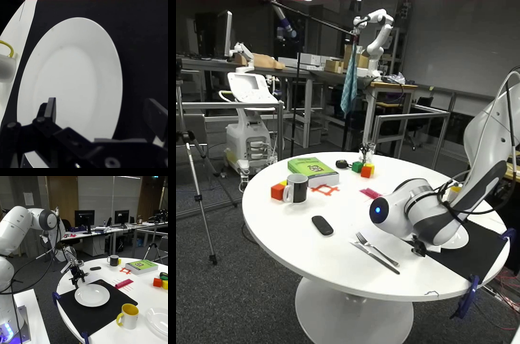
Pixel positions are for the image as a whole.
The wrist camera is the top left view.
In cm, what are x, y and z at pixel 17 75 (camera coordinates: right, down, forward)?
(-18.1, -2.4, 41.8)

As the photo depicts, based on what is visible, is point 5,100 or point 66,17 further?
point 5,100

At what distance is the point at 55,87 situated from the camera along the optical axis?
26.9cm

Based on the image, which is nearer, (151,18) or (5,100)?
(151,18)

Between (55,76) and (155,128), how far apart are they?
0.590 ft

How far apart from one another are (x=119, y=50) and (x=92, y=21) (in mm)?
54

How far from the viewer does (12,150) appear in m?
0.082

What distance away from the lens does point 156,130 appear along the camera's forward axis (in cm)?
13.9

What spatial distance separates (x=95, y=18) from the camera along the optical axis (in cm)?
24.4

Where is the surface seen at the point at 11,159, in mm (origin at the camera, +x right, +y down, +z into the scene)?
(-36, 37, 76)

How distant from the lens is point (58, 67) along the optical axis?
0.272m

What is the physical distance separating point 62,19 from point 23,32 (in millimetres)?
185

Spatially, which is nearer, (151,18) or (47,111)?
(47,111)

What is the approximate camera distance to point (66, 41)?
0.863 ft

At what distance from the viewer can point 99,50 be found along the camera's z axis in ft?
0.674

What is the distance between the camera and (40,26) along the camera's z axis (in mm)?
368

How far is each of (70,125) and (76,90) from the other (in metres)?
0.051

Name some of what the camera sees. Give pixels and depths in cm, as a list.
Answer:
- black mat (154, 42): 17.7 cm
- white dinner plate (70, 74): 24.8 cm
